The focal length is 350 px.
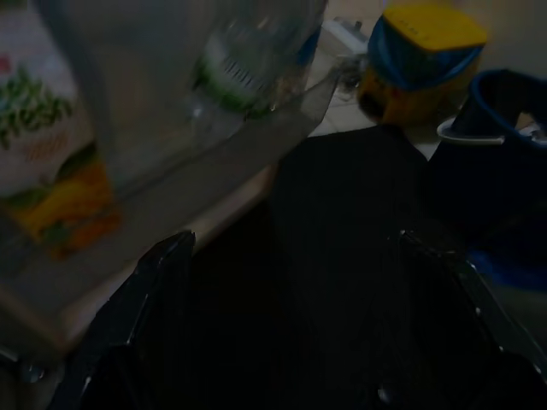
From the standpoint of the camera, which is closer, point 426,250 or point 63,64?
point 426,250

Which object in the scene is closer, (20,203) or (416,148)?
(20,203)

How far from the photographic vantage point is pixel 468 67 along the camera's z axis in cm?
92.8

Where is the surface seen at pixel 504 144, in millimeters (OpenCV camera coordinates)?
(462, -119, 695)

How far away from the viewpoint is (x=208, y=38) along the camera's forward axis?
0.877 feet

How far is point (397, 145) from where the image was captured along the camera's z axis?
98.4 cm

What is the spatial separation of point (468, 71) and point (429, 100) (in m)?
0.122

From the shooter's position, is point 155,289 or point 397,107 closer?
point 155,289

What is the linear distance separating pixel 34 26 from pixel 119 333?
0.181 meters

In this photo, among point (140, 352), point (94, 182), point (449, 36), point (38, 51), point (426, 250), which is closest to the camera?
point (140, 352)

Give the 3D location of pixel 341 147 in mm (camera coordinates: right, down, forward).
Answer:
(179, -154, 948)

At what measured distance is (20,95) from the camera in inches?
6.92

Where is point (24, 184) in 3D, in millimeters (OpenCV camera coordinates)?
(-147, -12, 202)

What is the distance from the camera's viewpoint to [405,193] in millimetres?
890

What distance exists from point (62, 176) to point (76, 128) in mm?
36

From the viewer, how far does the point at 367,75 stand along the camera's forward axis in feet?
3.336

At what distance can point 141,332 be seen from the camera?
6.7cm

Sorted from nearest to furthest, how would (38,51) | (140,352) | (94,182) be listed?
(140,352)
(38,51)
(94,182)

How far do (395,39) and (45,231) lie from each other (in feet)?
3.043

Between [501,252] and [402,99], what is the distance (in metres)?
0.473

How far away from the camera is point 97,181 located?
0.810 feet

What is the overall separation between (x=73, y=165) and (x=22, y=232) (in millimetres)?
61

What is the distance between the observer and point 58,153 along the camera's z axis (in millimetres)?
207
